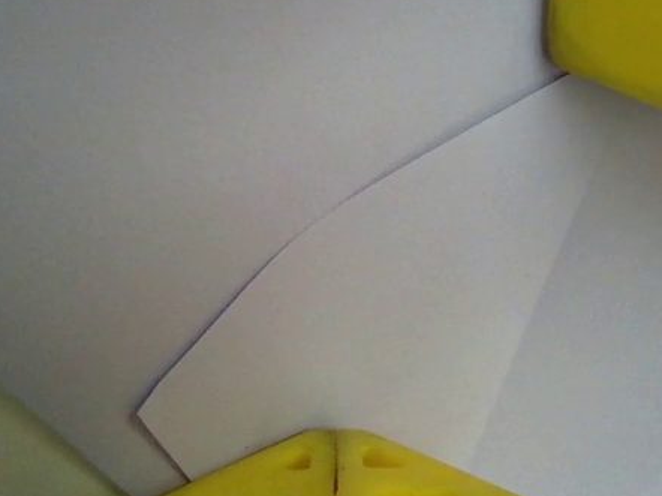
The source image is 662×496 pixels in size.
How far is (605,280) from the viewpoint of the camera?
0.10 meters

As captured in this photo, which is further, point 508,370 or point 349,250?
point 508,370

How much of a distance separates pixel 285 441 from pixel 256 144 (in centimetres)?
4.3

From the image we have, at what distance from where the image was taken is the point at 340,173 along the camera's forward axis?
84 millimetres

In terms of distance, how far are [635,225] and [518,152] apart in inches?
1.03

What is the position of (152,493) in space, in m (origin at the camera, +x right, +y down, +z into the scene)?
(-0.024, 0.032, 0.077)

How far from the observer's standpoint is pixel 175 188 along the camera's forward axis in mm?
69

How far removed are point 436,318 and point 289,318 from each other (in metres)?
0.03

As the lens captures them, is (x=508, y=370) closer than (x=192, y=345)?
No

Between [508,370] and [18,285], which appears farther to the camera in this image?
[508,370]

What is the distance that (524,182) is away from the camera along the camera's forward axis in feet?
0.32

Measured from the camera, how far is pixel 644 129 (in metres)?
0.10

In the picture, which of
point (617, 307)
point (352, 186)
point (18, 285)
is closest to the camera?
point (18, 285)

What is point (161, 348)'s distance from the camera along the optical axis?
73 mm

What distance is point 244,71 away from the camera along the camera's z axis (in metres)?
0.07

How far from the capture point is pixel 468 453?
0.363ft

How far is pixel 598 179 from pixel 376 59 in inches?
1.74

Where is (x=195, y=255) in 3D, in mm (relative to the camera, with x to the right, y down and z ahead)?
(-17, 1, 73)

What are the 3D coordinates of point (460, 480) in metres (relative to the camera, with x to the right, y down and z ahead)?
(0.016, 0.029, 0.074)

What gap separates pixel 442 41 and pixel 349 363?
0.170ft

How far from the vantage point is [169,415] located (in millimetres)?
76

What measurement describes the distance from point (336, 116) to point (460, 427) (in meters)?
0.06

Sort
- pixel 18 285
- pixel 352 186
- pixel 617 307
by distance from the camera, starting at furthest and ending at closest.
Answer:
pixel 617 307, pixel 352 186, pixel 18 285
